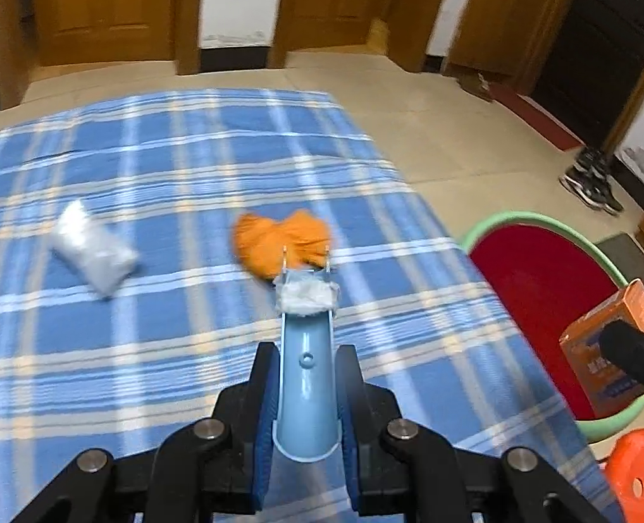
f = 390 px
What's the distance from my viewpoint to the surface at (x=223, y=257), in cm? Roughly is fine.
approximately 25 cm
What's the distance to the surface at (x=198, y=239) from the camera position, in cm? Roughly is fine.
approximately 26 cm
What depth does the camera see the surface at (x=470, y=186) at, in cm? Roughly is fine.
approximately 141 cm
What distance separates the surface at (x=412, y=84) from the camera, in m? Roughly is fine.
approximately 1.99 m
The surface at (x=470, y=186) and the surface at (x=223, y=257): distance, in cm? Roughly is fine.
approximately 135 cm
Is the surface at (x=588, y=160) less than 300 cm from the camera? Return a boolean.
true
